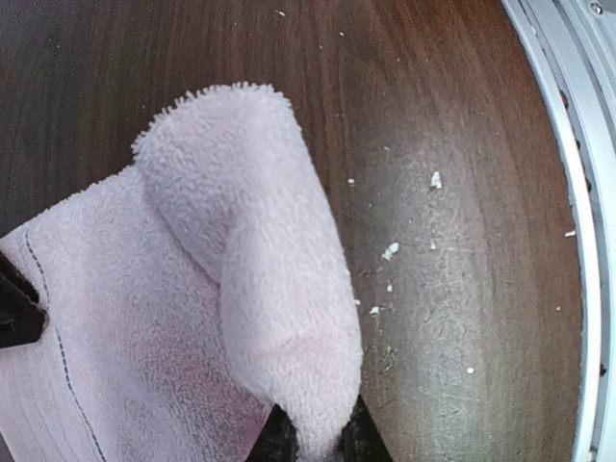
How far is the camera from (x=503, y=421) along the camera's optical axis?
0.355 feet

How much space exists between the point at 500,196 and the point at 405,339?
6.8cm

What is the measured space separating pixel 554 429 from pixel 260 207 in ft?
0.529

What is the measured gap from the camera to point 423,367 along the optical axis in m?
0.112

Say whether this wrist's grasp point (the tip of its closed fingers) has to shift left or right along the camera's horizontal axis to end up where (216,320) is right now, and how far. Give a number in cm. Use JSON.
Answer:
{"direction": "left", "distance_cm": 3.4}

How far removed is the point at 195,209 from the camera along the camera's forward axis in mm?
99

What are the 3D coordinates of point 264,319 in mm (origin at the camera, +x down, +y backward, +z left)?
(19, -76, 13)

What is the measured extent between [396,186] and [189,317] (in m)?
0.089

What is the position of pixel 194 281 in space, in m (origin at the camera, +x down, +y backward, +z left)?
(0.014, -0.105, 0.041)

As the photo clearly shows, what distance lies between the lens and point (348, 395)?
72mm

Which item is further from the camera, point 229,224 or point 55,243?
point 55,243

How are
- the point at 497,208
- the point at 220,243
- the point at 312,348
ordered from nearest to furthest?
the point at 312,348 → the point at 220,243 → the point at 497,208

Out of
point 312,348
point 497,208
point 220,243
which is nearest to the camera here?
point 312,348

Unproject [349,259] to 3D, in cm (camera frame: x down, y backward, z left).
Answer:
(0.7, -11.7, -1.2)

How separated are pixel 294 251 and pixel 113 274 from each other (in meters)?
0.083

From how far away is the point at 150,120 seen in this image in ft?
0.413

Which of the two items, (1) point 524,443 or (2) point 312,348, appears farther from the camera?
(1) point 524,443

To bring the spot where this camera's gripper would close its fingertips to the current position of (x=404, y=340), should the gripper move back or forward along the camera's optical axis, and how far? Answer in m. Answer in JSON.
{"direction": "forward", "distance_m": 0.020}

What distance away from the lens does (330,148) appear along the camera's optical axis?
121mm

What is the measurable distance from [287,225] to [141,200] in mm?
70

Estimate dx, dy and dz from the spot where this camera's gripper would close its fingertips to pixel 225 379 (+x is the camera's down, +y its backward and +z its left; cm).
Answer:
(-0.6, -0.7, 3.2)

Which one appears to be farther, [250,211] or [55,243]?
[55,243]

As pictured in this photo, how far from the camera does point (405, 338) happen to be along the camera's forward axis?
114 millimetres

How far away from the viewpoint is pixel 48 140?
12.9 cm

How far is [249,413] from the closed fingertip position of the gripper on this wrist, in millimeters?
24

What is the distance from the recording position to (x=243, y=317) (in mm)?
79

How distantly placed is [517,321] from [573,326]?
3.3 cm
